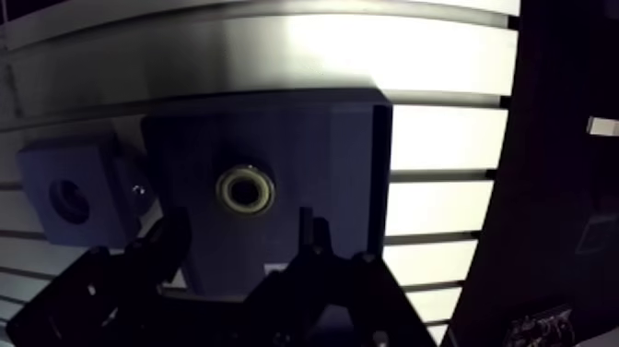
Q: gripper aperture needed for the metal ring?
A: ~3.4 cm.
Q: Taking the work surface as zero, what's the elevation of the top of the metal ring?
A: ~1.8 cm.
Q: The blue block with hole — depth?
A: ~21.0 cm.
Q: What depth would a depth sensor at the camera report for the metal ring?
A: ~19.6 cm.
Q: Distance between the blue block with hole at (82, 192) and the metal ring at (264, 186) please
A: ~13.3 cm.
